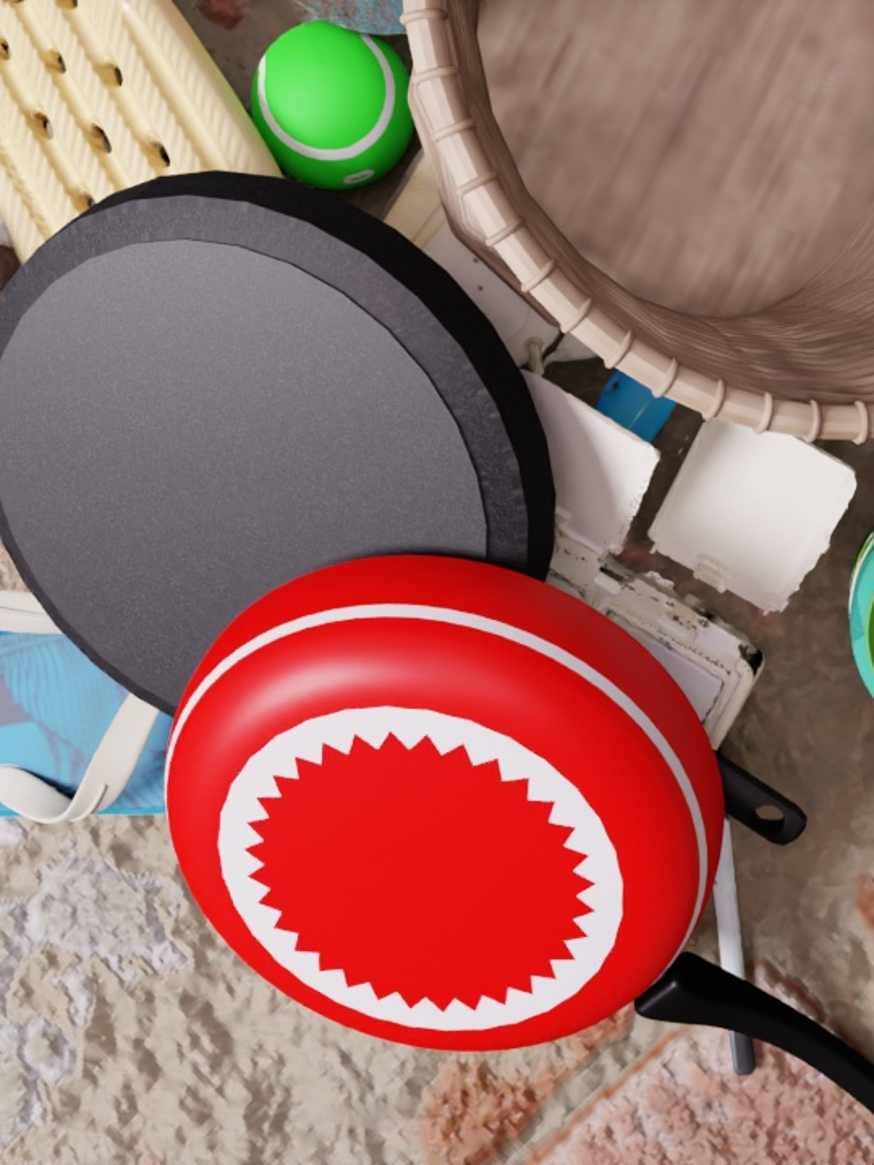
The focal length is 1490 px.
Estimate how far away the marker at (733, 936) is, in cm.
63.2
